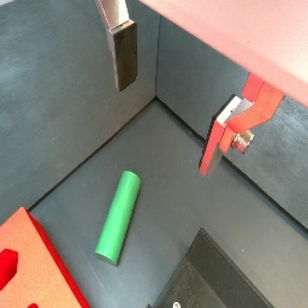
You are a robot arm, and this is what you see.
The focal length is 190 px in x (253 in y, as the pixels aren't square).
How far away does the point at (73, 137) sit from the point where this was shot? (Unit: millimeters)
I'd estimate 323 millimeters.
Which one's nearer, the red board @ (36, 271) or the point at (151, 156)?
The red board @ (36, 271) is nearer the lens.
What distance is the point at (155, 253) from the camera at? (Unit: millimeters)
It's 271 millimeters away.
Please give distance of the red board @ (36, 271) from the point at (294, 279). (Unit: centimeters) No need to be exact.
Roughly 33 centimeters.
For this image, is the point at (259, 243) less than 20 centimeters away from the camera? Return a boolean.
false
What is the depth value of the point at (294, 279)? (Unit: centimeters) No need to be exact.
About 25 centimeters.
